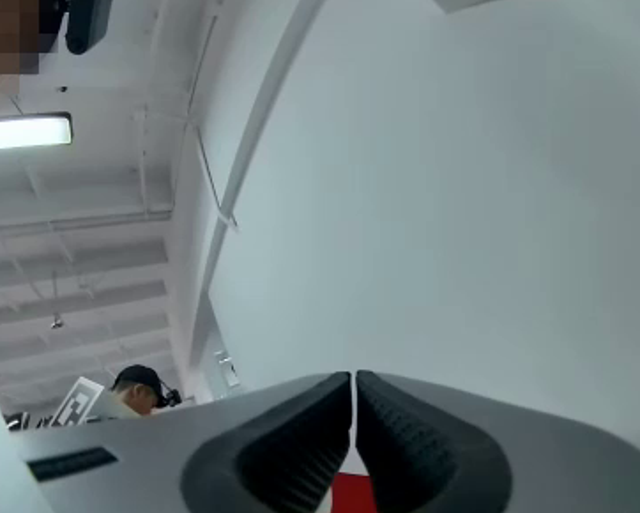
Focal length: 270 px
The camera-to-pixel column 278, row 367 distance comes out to 1304 millimetres.
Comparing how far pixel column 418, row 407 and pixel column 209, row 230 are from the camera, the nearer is pixel column 418, row 407.
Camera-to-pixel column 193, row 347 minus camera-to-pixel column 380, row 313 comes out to 2547 millimetres.
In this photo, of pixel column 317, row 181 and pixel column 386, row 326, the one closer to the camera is pixel column 386, row 326.
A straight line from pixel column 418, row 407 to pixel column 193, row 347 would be 3773 millimetres long.
